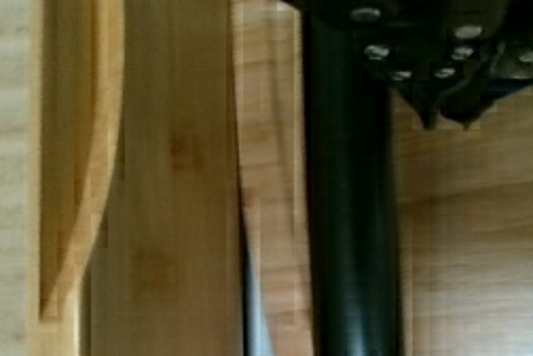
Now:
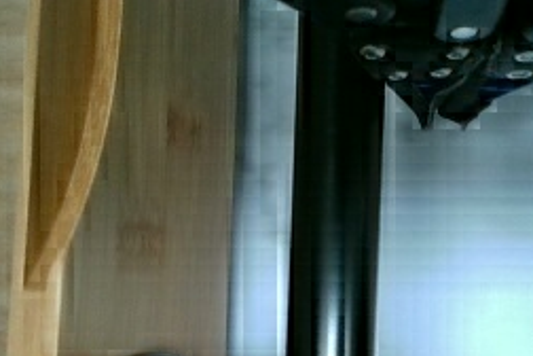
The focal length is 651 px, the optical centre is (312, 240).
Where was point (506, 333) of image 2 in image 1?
out of view
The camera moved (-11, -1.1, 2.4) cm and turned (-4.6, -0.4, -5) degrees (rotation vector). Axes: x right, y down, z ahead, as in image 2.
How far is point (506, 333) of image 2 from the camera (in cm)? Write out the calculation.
Same point in image 1: out of view, so can't triangulate
Depth by eye ≈ 20.8 cm
